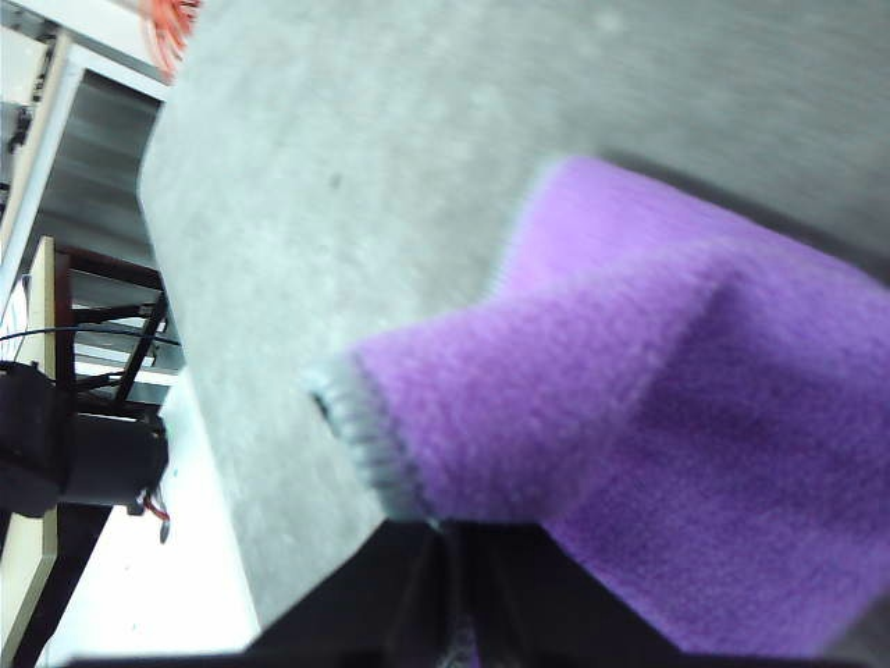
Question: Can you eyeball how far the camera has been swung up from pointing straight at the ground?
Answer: roughly 52 degrees

